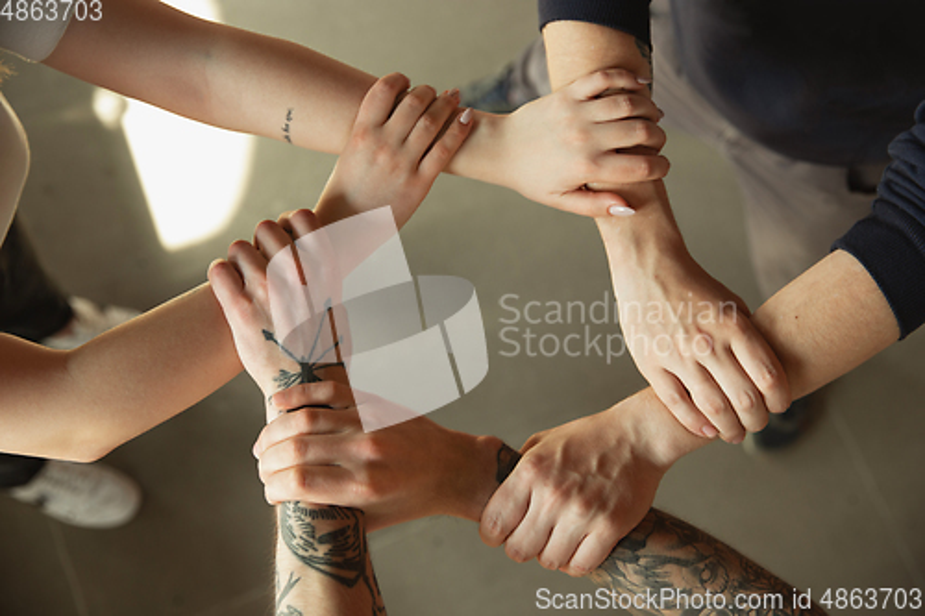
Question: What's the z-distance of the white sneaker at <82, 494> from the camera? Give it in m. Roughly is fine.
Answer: 1.57 m.

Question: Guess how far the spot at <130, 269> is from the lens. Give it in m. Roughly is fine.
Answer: 1.80 m.

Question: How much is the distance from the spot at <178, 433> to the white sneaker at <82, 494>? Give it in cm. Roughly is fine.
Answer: 19 cm.

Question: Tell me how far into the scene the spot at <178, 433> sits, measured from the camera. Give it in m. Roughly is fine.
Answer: 1.68 m.

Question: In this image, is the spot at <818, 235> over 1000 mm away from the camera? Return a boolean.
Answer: True

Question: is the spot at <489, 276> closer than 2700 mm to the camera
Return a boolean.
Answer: True

